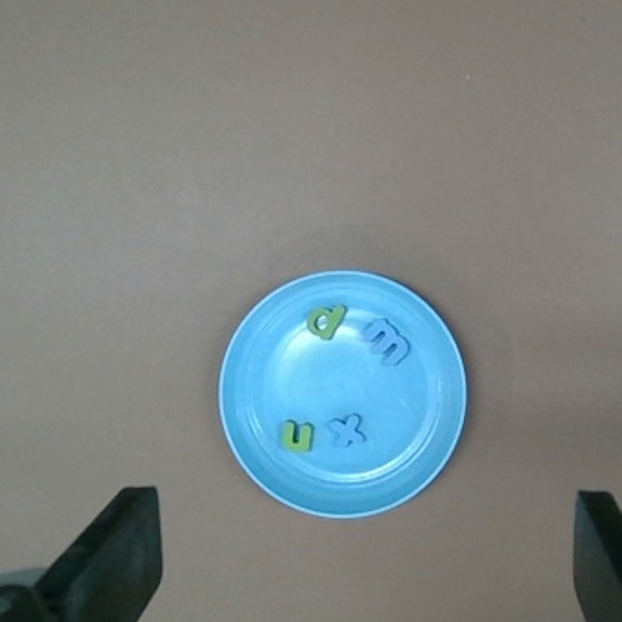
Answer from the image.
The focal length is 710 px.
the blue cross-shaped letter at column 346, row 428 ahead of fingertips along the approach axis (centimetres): 41.3
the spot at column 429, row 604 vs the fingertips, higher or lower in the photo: lower
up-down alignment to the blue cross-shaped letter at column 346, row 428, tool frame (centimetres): down 11.1
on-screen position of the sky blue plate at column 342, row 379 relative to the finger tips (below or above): above
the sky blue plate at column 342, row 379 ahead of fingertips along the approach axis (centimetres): 42.0
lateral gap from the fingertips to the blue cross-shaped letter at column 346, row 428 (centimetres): left 4.4
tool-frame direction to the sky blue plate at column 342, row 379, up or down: down
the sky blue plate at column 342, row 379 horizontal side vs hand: left
